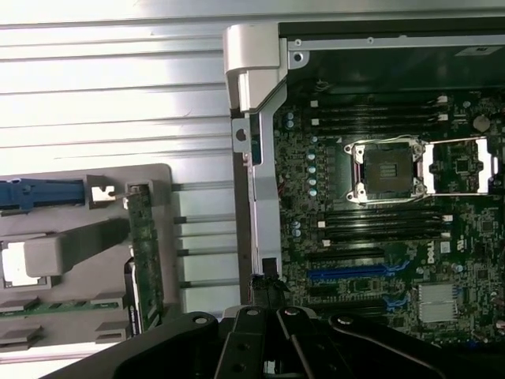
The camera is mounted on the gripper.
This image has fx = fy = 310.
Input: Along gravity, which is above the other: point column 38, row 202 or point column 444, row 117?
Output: point column 38, row 202
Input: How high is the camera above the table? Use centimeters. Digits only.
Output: 37.6
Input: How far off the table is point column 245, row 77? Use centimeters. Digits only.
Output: 16.0
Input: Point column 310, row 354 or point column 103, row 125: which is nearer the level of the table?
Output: point column 103, row 125
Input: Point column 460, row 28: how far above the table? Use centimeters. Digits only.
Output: 16.0
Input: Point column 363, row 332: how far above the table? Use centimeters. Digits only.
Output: 28.3
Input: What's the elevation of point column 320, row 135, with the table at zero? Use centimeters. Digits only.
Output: 1.7
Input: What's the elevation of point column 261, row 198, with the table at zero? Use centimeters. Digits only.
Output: 16.5
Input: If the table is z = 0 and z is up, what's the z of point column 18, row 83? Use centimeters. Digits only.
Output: 0.0
